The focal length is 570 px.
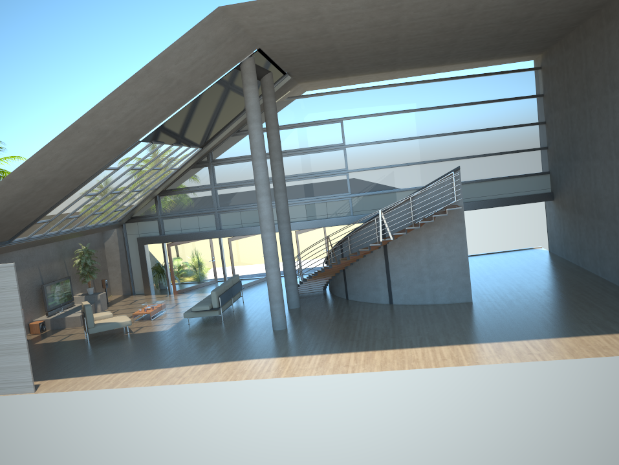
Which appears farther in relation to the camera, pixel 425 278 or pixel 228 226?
pixel 228 226

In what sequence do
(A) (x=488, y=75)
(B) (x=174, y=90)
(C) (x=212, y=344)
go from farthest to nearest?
(A) (x=488, y=75), (C) (x=212, y=344), (B) (x=174, y=90)

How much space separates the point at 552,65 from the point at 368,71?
6.05 metres

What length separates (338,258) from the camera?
692 inches

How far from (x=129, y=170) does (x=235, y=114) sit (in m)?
3.98

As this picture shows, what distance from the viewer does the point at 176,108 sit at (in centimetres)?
1433

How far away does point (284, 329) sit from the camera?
583 inches

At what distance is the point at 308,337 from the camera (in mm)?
13835

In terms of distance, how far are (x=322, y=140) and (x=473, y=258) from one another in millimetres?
7387

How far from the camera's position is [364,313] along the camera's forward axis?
50.8 feet

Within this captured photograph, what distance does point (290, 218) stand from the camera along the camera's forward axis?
20874 millimetres

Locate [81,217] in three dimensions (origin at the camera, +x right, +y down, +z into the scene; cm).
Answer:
(-715, -48, 1788)

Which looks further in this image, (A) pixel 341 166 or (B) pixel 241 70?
(A) pixel 341 166

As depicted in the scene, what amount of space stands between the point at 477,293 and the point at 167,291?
12277 mm

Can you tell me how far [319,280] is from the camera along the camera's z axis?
17608 mm

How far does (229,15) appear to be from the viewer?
11186mm

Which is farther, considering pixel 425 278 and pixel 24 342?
pixel 425 278

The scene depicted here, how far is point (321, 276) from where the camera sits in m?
17.3

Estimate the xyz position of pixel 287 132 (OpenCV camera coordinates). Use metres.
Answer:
(-0.79, -3.59, 20.55)

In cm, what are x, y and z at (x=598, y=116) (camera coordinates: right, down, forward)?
(776, -312, 1544)

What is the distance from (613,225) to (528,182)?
569cm

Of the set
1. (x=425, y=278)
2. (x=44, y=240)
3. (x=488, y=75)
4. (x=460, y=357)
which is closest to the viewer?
(x=460, y=357)

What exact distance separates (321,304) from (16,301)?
845 cm
